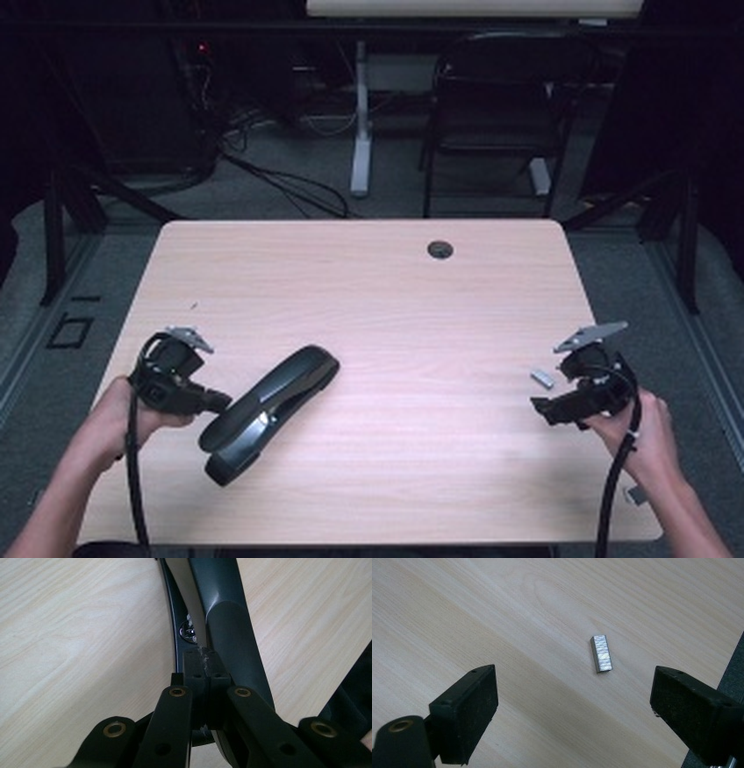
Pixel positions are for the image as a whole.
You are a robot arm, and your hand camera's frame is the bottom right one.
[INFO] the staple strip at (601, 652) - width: 1.4 centimeters
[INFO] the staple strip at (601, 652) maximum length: 3.4 centimeters
